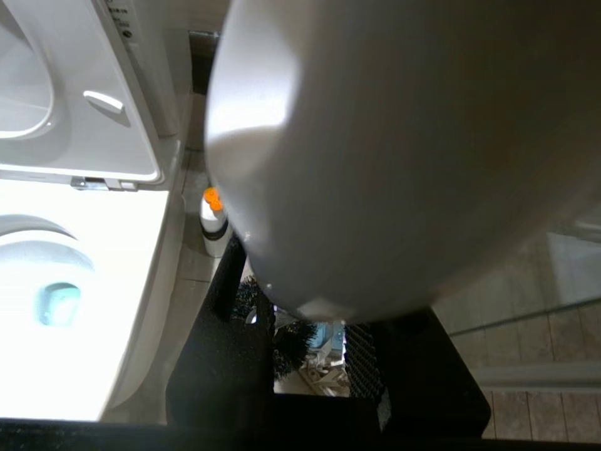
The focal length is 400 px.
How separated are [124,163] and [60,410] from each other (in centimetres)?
38.4

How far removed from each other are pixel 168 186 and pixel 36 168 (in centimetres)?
18.7

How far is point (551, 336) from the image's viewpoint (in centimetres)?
103.8

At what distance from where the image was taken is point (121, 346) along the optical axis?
1.732ft

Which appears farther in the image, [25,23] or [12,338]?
[12,338]

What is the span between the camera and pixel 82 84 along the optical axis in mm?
417

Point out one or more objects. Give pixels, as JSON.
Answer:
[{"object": "orange cap", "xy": [211, 195]}]

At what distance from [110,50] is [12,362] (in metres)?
0.551

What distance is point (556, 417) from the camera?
3.177ft

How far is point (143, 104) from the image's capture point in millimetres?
471

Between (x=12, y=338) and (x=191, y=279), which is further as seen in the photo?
(x=191, y=279)

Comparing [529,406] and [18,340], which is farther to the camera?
[529,406]

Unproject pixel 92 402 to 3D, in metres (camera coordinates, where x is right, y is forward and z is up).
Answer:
(-0.270, 0.500, -0.230)

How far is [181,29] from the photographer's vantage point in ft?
1.789

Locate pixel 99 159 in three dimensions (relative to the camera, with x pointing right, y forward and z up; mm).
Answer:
(-277, 535, 91)

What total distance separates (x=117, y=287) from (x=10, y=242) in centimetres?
23.2

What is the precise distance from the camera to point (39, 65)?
0.421 m

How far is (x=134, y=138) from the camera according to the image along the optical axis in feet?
1.650
